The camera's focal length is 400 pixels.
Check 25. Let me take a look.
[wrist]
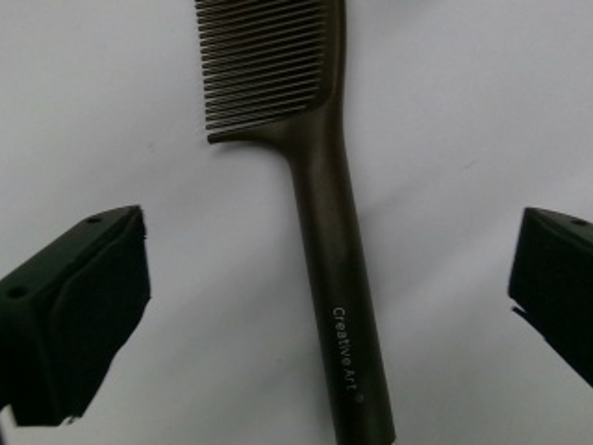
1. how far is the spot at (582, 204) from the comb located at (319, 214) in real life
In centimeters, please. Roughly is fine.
9 cm
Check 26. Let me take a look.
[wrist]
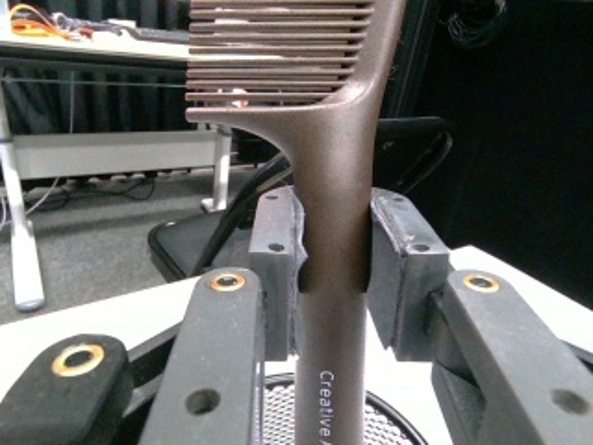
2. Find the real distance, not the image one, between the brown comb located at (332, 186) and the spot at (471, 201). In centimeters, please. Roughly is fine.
129 cm
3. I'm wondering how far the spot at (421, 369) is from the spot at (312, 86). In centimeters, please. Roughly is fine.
27 cm
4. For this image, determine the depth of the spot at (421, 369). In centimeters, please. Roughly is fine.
31 cm
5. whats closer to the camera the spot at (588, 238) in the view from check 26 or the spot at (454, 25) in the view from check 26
The spot at (588, 238) in the view from check 26
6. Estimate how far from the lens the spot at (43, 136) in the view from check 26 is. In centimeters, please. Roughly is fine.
130 cm
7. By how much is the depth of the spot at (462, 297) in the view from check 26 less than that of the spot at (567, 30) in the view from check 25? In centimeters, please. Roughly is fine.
6 cm
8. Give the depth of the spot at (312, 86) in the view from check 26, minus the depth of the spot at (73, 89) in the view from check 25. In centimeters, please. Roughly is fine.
-5 cm
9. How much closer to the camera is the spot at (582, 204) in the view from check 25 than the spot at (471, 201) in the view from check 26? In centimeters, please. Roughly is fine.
113 cm
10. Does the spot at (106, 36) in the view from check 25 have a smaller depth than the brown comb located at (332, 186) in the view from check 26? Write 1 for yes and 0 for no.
0
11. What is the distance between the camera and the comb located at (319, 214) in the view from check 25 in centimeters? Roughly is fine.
12 cm
